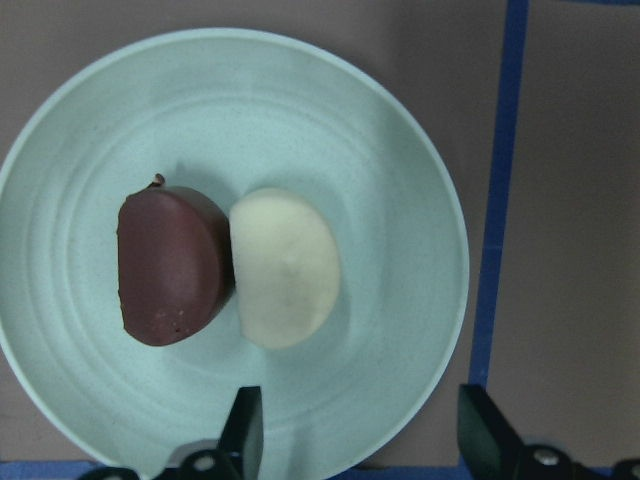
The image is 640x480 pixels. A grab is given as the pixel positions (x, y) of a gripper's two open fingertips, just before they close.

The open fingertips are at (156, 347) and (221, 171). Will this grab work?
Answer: Yes

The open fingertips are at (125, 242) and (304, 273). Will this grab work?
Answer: No

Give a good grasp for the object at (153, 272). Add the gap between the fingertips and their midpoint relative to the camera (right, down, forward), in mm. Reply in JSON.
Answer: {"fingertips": [[236, 160], [240, 350]], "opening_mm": 85, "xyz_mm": [-38, 9, 203]}

